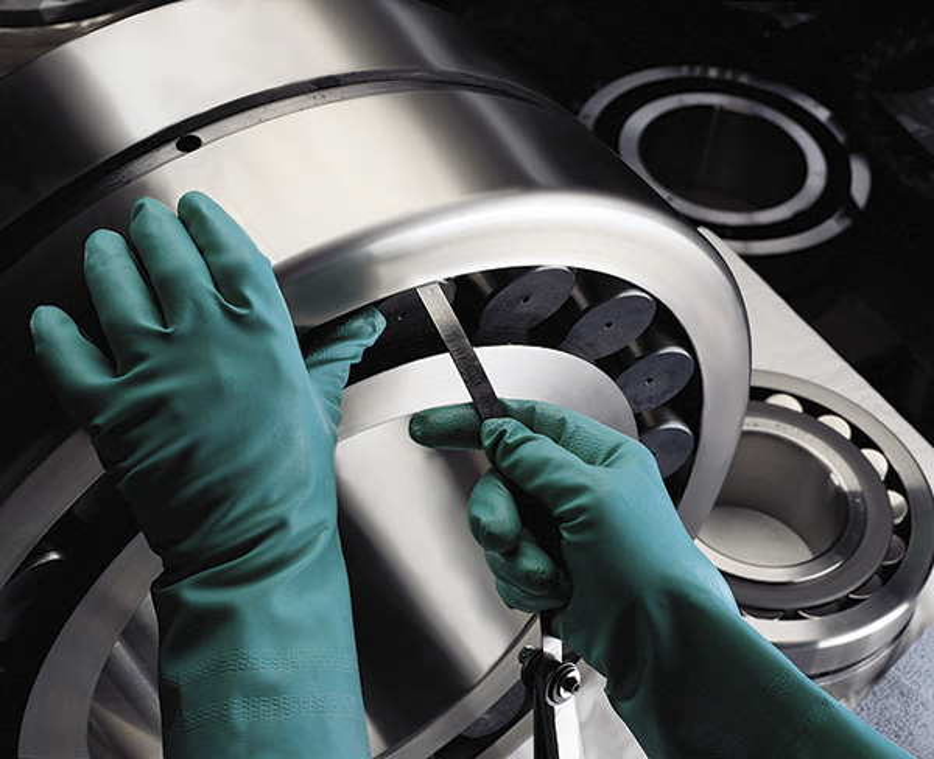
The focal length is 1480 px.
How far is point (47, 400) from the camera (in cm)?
72.5
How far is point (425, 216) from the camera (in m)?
0.748
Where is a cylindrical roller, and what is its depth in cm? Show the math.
Position in the image: (519, 296)
Edge pixels: (477, 300), (573, 286)
Span in pixels = sqrt((573 - 477)**2 + (300 - 286)**2) = 97 px
Physical span ~ 5.3 cm
Depth = focal length * physical span / span in pixels = 1480 * 5.3 / 97 = 80.9 cm
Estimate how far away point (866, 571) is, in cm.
106.2
